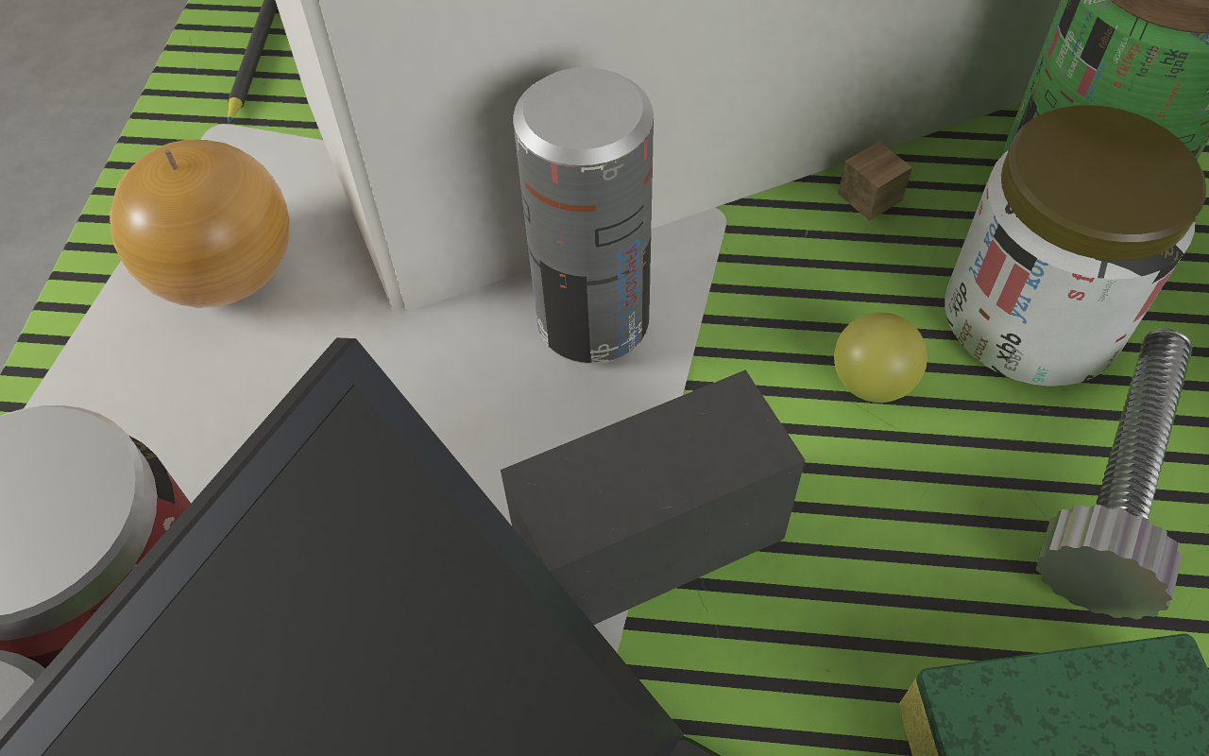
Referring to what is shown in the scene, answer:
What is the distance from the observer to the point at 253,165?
1.622ft

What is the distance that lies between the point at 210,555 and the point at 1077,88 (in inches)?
15.98

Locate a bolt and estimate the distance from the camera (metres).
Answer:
(1114, 535), 0.395 metres

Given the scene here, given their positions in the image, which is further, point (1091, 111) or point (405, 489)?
point (1091, 111)

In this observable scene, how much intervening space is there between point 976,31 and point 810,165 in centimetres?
10.1

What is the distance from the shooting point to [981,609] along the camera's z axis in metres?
0.430

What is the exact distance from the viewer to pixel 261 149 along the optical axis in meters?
0.585

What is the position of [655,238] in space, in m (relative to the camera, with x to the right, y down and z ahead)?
(0.025, -0.070, 0.543)

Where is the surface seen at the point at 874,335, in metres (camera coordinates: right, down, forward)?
(0.115, -0.018, 0.459)

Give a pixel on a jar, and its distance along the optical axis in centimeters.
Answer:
(1073, 243), 41.5 centimeters

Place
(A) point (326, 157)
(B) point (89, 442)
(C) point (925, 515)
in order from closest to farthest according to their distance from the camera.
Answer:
(B) point (89, 442) → (C) point (925, 515) → (A) point (326, 157)

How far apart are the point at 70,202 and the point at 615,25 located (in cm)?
152.9

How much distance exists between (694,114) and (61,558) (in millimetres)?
319

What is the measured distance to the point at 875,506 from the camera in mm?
457

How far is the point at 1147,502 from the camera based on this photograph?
42.4 cm

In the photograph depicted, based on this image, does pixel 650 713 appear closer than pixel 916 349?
Yes

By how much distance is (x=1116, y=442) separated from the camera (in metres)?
0.442

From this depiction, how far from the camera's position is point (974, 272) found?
1.534 ft

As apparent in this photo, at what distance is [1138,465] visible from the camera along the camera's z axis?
42.9 centimetres
